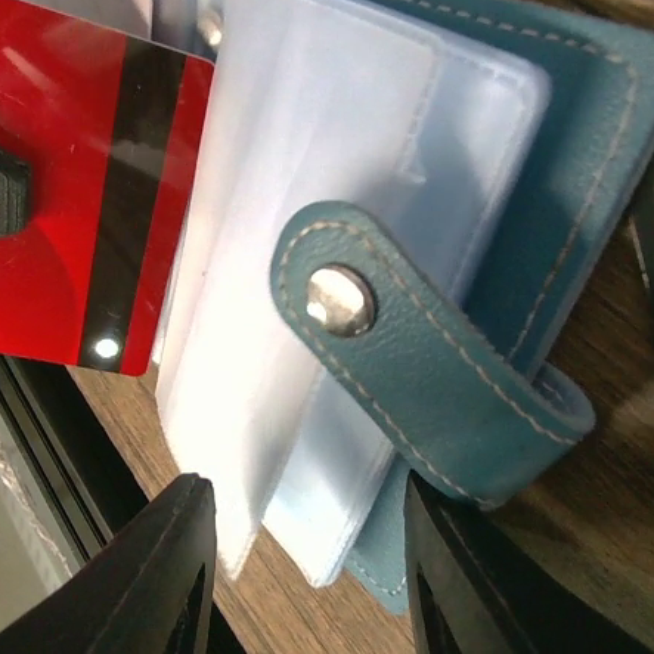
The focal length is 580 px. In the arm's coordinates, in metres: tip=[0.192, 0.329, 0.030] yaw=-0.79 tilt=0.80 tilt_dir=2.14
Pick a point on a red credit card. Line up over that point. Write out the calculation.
Red credit card: at (101, 107)
Where the gripper would land: (319, 501)
Gap right in the image ≈ -0.055 m
Gap up in the image ≈ 0.064 m
Image right, in the arm's axes = (cos(yaw), sin(yaw)) = (cos(-0.79), sin(-0.79)) = (0.704, -0.710)
Image up, in the arm's axes = (-sin(yaw), cos(yaw)) = (0.710, 0.704)
Move = gap right * image right + gap up * image up = -0.055 * (0.704, -0.710) + 0.064 * (0.710, 0.704) = (0.007, 0.084) m
Goal = tip + move = (0.192, 0.329) + (0.007, 0.084) = (0.199, 0.413) m
Distance to move = sqrt(0.007^2 + 0.084^2) = 0.084 m
Already lined up (within 0.02 m)? 0.084 >= 0.02, so no
